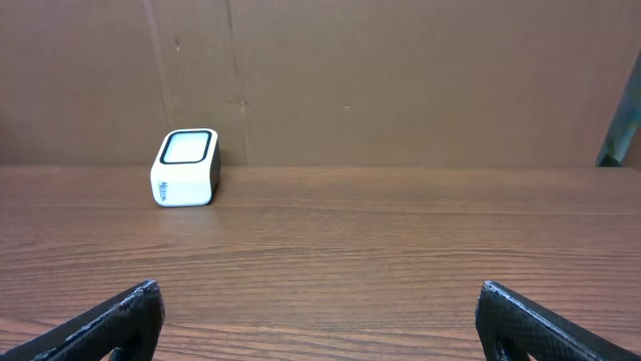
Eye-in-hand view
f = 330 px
I need to know which is nearer the camera, pixel (567, 147) or pixel (609, 317).
Answer:
pixel (609, 317)
I need to know which is nearer the camera, pixel (328, 265) or pixel (183, 313).
Answer:
pixel (183, 313)
I need to know which is nearer the camera, pixel (448, 35) or pixel (135, 147).
Answer:
pixel (448, 35)
